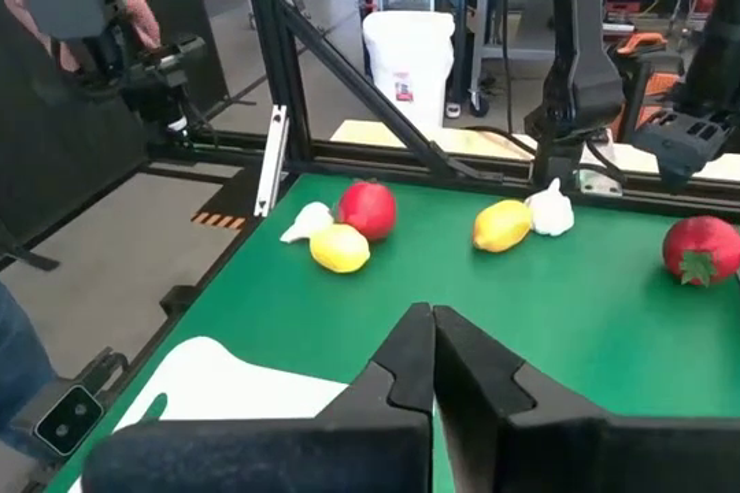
Of the red tomato seen at <703, 245> and the yellow lemon seen at <337, 244>, the one the claw is nearest to is the yellow lemon.
